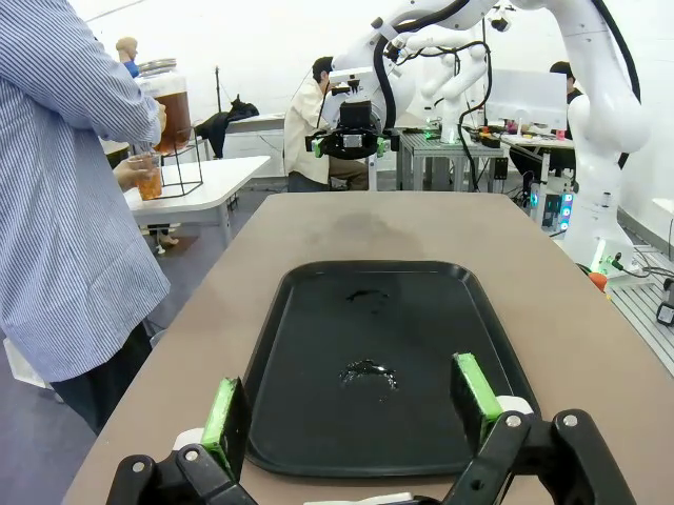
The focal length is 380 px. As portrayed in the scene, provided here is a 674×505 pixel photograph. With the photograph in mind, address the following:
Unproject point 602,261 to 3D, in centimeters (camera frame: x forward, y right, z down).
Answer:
(71.5, 57.3, -2.6)

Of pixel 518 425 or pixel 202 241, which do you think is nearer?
pixel 518 425

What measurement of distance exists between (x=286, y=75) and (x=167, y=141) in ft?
10.699

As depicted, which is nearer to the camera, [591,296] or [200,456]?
[200,456]

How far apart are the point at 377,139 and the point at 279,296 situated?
30.6cm

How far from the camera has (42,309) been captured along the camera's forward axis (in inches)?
14.45

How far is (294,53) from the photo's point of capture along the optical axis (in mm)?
3509

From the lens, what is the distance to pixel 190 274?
2448mm

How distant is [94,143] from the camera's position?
0.442 m

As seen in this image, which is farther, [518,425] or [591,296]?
[591,296]

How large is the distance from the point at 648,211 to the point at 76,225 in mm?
3703

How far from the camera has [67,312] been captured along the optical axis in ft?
1.284

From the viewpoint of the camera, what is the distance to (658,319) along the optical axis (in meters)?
0.562

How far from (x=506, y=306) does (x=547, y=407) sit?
17.4cm

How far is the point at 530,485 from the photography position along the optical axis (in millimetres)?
244

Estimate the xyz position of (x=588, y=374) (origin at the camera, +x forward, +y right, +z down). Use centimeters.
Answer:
(34.6, 26.4, 11.0)

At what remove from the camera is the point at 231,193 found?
3.146ft
